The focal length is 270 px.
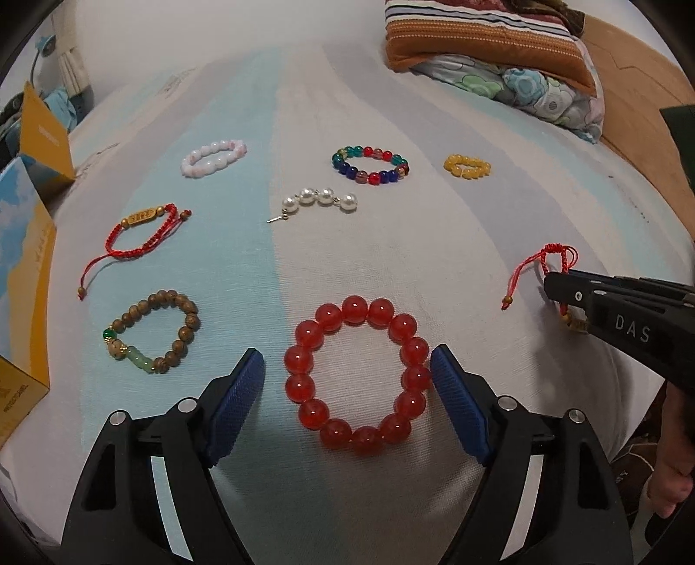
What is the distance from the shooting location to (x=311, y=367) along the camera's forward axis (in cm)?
12.0

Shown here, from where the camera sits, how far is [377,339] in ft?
0.43

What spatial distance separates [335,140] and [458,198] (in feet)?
0.46

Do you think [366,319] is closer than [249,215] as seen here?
Yes

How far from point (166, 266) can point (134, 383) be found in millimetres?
77

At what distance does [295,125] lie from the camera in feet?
0.92

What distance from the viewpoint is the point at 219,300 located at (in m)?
0.14

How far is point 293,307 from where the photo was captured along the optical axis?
13.7cm

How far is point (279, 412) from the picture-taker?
108 millimetres

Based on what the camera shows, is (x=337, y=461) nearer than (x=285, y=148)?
Yes

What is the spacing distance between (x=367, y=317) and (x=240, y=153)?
20.4cm

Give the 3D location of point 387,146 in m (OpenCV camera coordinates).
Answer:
(0.043, -0.143, 0.246)

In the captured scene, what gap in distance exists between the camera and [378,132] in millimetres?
270

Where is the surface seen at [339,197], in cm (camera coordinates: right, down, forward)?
(-0.4, -6.2, 18.1)

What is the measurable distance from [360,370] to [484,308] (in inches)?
3.20

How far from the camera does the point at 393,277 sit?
150 millimetres

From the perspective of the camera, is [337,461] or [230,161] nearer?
[337,461]

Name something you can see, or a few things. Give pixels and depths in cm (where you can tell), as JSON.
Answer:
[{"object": "wooden bead bracelet", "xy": [183, 304]}, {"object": "gold charm", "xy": [139, 217], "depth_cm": 16.4}, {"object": "striped bedsheet", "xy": [391, 270], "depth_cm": 15.3}, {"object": "white bracelet", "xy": [213, 157]}]
